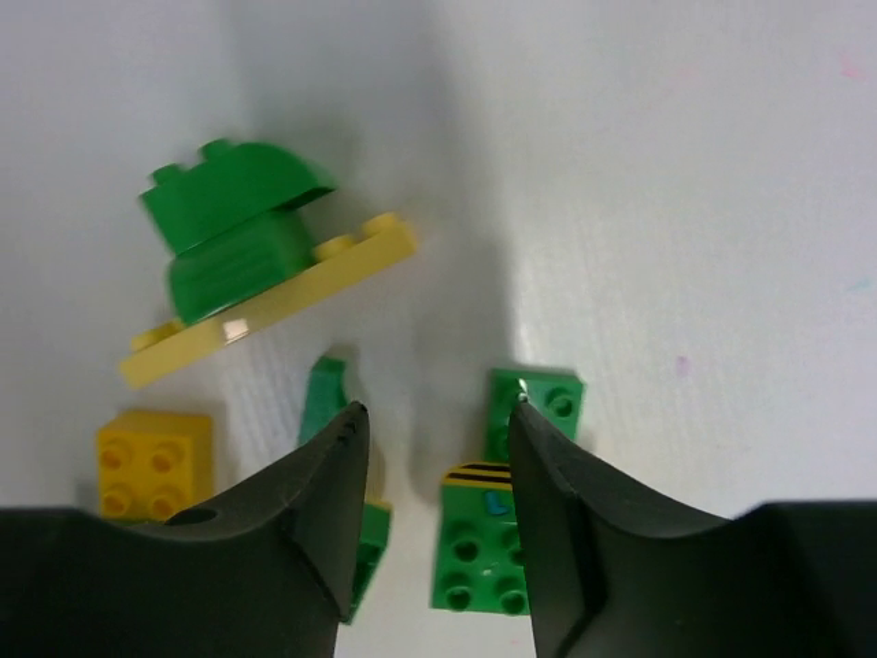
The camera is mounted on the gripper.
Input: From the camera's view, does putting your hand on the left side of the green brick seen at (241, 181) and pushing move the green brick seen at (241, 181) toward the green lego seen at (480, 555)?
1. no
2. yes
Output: 2.
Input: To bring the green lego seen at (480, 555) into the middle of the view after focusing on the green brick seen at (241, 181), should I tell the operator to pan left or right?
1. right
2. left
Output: 1.
